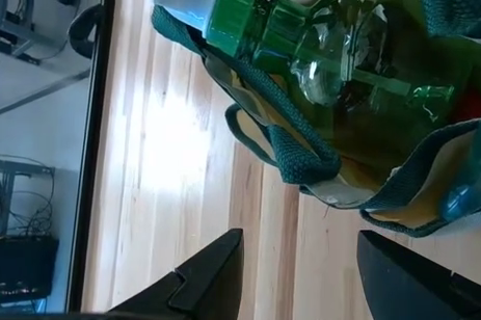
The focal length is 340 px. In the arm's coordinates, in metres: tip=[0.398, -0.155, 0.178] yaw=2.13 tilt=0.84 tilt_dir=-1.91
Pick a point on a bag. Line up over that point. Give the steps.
Bag: at (396, 195)
Spot straight below the gripper: (416, 267)
Gap right in the image ≈ 0.024 m, after correcting for the viewing angle (in raw pixels, the point is left of the landing spot)
Gap up in the image ≈ 0.022 m
Image right, in the arm's axes = (cos(yaw), sin(yaw)) = (cos(2.13), sin(2.13)) = (-0.531, 0.848)
Image up, in the arm's axes = (-sin(yaw), cos(yaw)) = (-0.848, -0.531)
Move = gap right * image right + gap up * image up = 0.024 * (-0.531, 0.848) + 0.022 * (-0.848, -0.531) = (-0.031, 0.009) m
New position = tip + move = (0.398, -0.155) + (-0.031, 0.009) = (0.367, -0.146) m
Length of the move = sqrt((-0.031)^2 + 0.009^2) = 0.032 m
Lined up before moving (within 0.02 m)? 0.032 >= 0.02, so no
